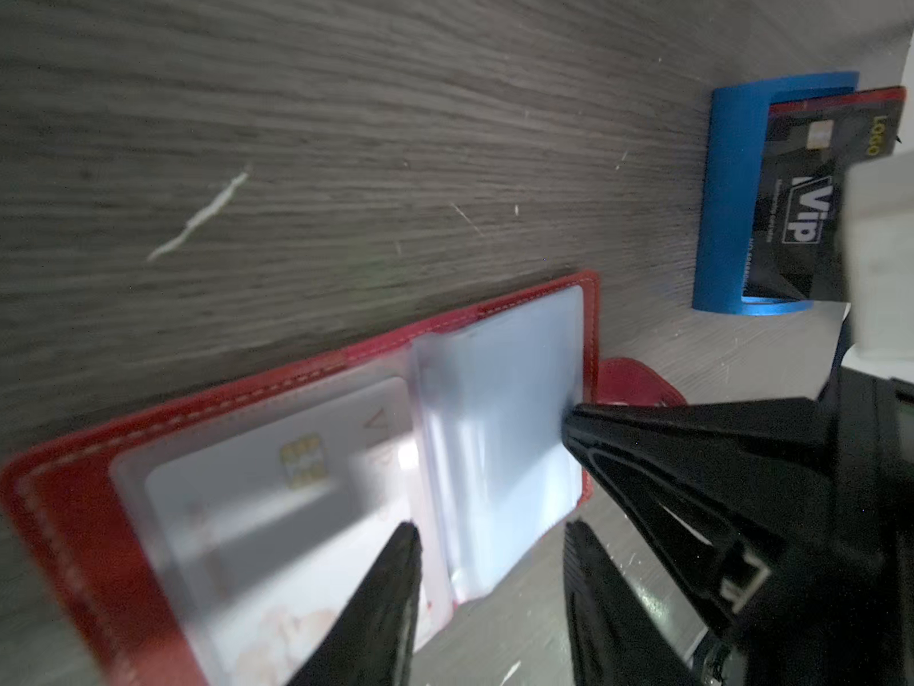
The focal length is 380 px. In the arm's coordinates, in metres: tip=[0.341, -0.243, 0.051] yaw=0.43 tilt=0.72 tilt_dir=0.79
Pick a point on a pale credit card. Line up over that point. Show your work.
Pale credit card: at (260, 505)
Spot straight below the gripper: (423, 496)
Error right in the image ≈ -0.041 m
Error up in the image ≈ 0.016 m (measured in the arm's xy plane; from this camera angle, the point appears below the landing spot)
Image right, in the arm's axes = (cos(yaw), sin(yaw)) = (cos(0.43), sin(0.43)) = (0.909, 0.417)
Image up, in the arm's axes = (-sin(yaw), cos(yaw)) = (-0.417, 0.909)
Move = error right × image right + error up × image up = -0.041 × (0.909, 0.417) + 0.016 × (-0.417, 0.909) = (-0.044, -0.003) m
Target = tip + move = (0.341, -0.243) + (-0.044, -0.003) = (0.297, -0.246) m
Distance to move = √((-0.044)² + (-0.003)²) = 0.044 m
Lined up before the move (within 0.02 m)? 0.044 ≥ 0.02, so no
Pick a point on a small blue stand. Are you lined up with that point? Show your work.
Small blue stand: at (722, 196)
Spot straight below the gripper: (423, 496)
Error right in the image ≈ 0.176 m
Error up in the image ≈ 0.089 m
Image right, in the arm's axes = (cos(yaw), sin(yaw)) = (cos(0.43), sin(0.43)) = (0.909, 0.417)
Image up, in the arm's axes = (-sin(yaw), cos(yaw)) = (-0.417, 0.909)
Move = error right × image right + error up × image up = 0.176 × (0.909, 0.417) + 0.089 × (-0.417, 0.909) = (0.123, 0.154) m
Target = tip + move = (0.341, -0.243) + (0.123, 0.154) = (0.464, -0.089) m
Distance to move = √(0.123² + 0.154²) = 0.197 m
Lined up (within 0.02 m)? 0.197 ≥ 0.02, so no
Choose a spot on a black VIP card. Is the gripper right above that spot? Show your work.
Black VIP card: at (800, 196)
Spot straight below the gripper: (423, 496)
Error right in the image ≈ 0.194 m
Error up in the image ≈ 0.087 m
Image right, in the arm's axes = (cos(yaw), sin(yaw)) = (cos(0.43), sin(0.43)) = (0.909, 0.417)
Image up, in the arm's axes = (-sin(yaw), cos(yaw)) = (-0.417, 0.909)
Move = error right × image right + error up × image up = 0.194 × (0.909, 0.417) + 0.087 × (-0.417, 0.909) = (0.140, 0.160) m
Target = tip + move = (0.341, -0.243) + (0.140, 0.160) = (0.481, -0.083) m
Distance to move = √(0.140² + 0.160²) = 0.213 m
Lined up (within 0.02 m)? 0.213 ≥ 0.02, so no
